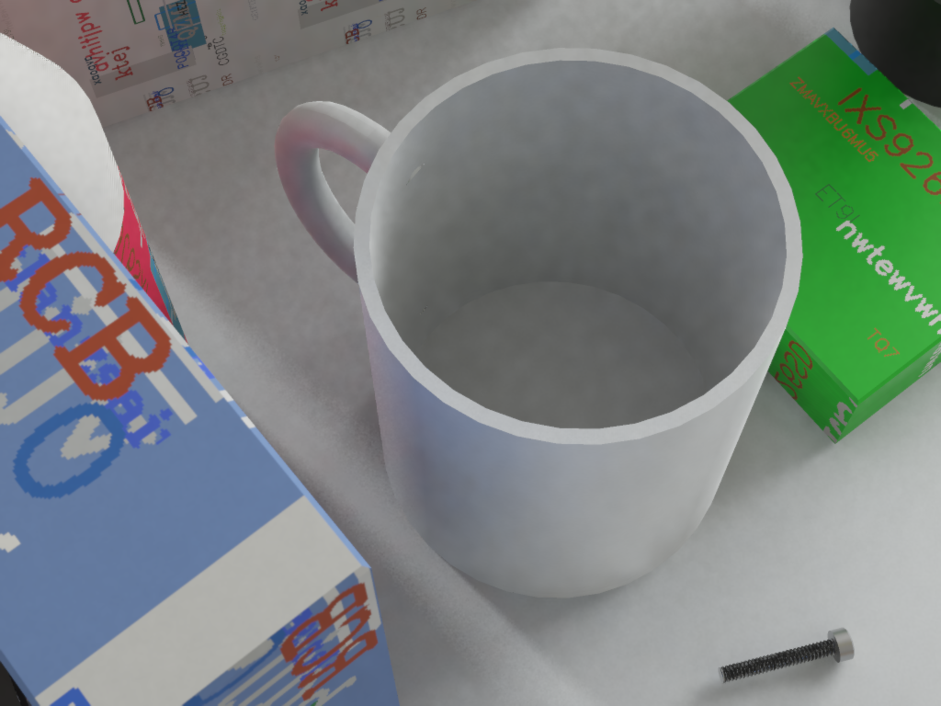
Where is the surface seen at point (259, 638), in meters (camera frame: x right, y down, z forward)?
(-0.025, 0.033, 0.186)

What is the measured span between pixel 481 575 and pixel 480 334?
6.3 cm

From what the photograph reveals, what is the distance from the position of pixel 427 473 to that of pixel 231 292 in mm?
103

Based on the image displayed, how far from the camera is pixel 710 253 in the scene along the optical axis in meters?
0.358

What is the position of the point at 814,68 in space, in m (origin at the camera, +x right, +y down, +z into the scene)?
(0.088, -0.073, 0.410)

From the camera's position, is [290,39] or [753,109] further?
[290,39]

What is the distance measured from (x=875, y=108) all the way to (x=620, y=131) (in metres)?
0.096

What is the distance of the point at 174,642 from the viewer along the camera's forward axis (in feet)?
0.610

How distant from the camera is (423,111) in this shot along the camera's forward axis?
31.6 centimetres

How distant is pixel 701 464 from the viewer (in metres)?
0.323

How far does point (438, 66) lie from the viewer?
442 millimetres

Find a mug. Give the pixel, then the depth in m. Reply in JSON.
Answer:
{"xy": [557, 304], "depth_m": 0.408}

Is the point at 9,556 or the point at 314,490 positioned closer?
the point at 9,556

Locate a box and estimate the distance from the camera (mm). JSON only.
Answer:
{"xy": [854, 231], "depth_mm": 391}

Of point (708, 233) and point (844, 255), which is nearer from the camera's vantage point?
point (708, 233)

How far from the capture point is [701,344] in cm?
39.1

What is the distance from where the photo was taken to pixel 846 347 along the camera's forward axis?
378mm

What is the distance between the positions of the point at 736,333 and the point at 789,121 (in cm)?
7.3

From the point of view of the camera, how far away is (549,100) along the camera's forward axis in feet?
1.094
